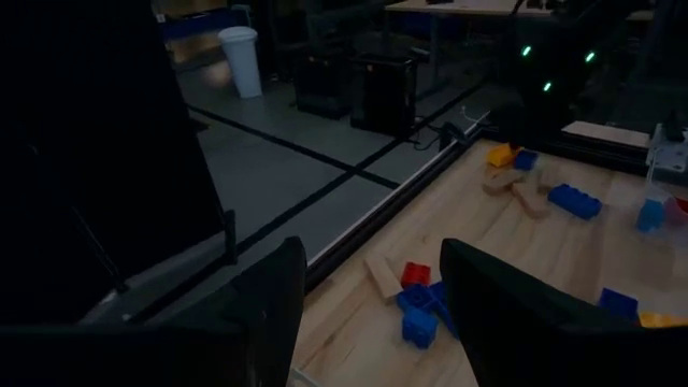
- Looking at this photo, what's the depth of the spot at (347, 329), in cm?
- Estimated at 39.8 cm.
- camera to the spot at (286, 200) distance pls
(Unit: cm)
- 207.2 cm or so.
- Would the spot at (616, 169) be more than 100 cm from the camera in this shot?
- No.
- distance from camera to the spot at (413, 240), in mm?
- That's 511 mm.
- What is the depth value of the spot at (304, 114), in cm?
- It's about 310.7 cm away.
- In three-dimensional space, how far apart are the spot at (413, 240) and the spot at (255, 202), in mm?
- It's about 1707 mm.
